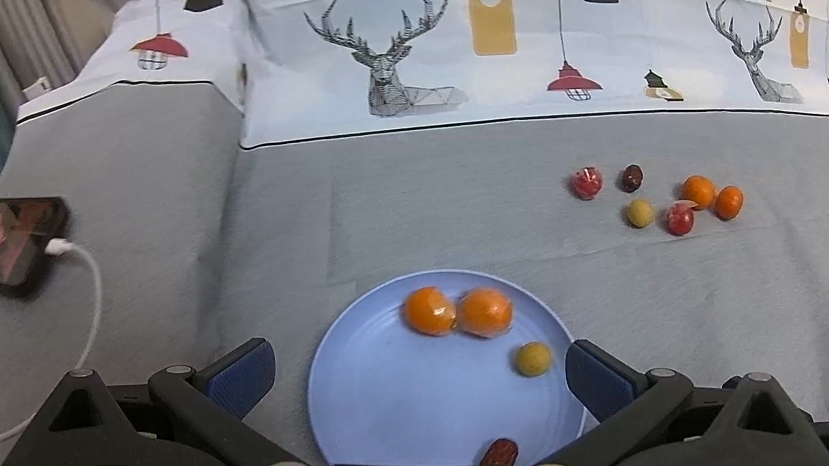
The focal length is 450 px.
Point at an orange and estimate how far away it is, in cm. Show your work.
Location: (428, 309)
Opposite edges: (403, 311), (455, 311)
Size in pixels = 455 − 403 = 52 px
Physical size ≈ 4.1 cm
Distance = focal length × physical size ÷ size in pixels = 450 × 4.1 ÷ 52 = 35.5 cm
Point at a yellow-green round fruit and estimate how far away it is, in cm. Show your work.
Location: (535, 358)
Opposite edges: (515, 365), (551, 353)
Size in pixels = √((551 − 515)² + (365 − 353)²) = 38 px
Physical size ≈ 2.9 cm
Distance = focal length × physical size ÷ size in pixels = 450 × 2.9 ÷ 38 = 34.3 cm
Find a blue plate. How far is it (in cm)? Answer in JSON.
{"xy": [394, 396], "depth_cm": 31.9}
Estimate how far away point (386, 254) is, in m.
0.41
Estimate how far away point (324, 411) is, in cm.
29.8
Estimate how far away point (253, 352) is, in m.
0.12
